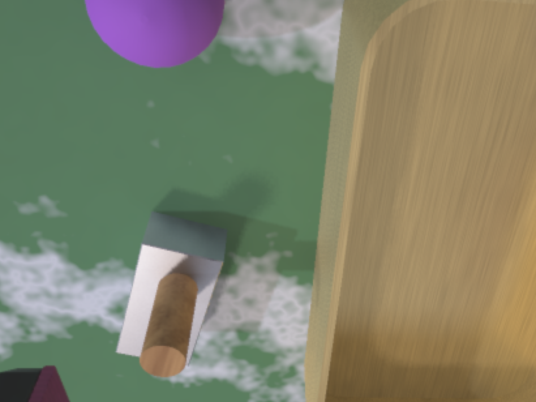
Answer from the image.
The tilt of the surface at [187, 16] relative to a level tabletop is 35 degrees.
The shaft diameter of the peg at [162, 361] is 0.017 m.
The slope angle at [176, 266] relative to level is 1 degree.
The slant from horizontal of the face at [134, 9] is 9 degrees.
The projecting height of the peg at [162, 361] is 0.040 m.
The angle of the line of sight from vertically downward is 34 degrees.
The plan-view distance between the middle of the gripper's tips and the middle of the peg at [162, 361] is 0.104 m.
